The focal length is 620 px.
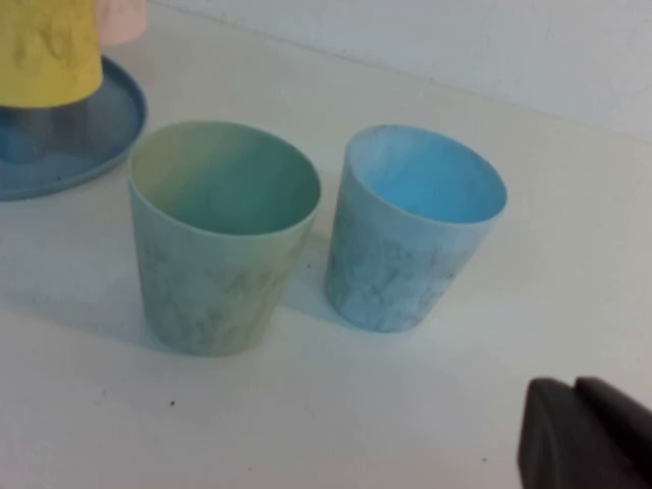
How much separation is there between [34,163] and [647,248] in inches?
16.36

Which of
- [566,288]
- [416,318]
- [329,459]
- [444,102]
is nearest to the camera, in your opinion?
[329,459]

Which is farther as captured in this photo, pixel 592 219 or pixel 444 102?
pixel 444 102

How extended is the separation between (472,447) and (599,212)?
0.258 m

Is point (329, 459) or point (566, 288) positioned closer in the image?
point (329, 459)

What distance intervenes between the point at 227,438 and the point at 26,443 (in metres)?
0.078

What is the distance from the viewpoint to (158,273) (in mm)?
248

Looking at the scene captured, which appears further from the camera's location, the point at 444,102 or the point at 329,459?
the point at 444,102

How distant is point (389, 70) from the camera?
0.567 metres

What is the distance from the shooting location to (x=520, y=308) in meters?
0.372

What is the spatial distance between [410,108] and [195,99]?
0.181m

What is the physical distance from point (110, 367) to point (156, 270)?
0.196 feet

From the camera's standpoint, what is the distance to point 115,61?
46.7cm

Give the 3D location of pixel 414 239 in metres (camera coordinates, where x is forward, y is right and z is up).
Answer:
(0.268, 0.039, 0.008)

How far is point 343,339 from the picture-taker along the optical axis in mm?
321

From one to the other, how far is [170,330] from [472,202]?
0.159 metres

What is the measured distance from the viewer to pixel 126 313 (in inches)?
11.82

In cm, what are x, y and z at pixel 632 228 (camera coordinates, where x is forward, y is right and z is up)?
(46.6, 23.0, 2.2)

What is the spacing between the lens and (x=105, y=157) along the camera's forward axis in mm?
379

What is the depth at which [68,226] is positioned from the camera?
13.10 inches

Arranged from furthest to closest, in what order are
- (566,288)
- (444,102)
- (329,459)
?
(444,102), (566,288), (329,459)

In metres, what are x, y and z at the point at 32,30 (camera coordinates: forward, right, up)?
(0.277, -0.130, 0.102)

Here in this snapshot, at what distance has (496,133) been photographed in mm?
526
